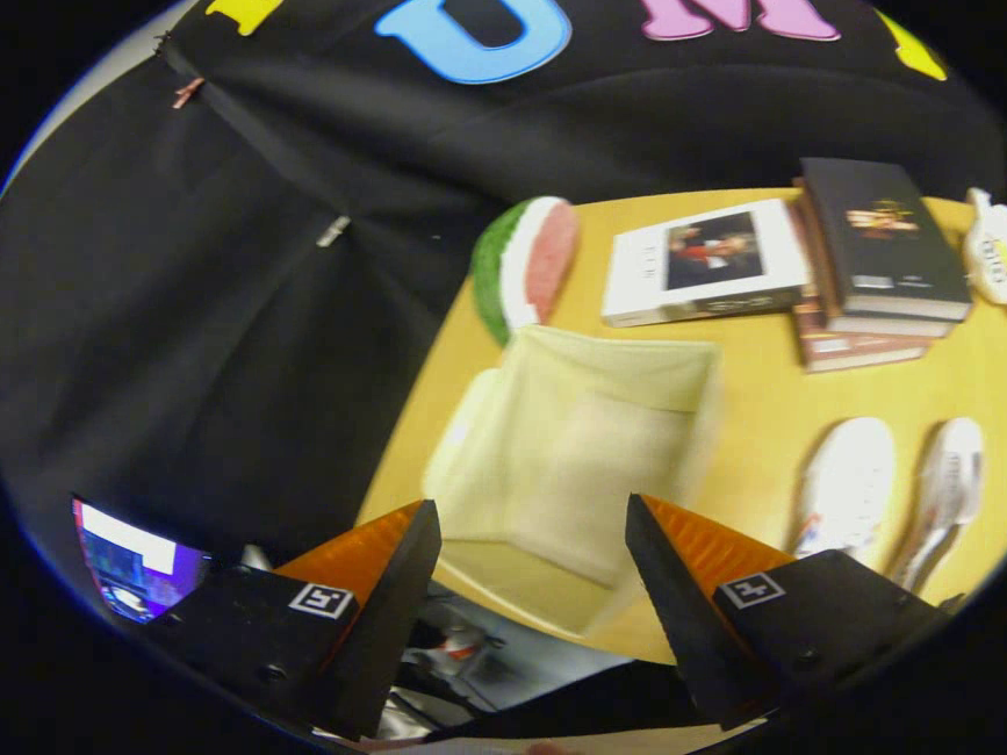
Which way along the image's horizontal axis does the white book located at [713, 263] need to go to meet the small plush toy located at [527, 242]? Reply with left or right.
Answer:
Left.
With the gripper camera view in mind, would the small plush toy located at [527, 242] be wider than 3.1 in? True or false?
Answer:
True.
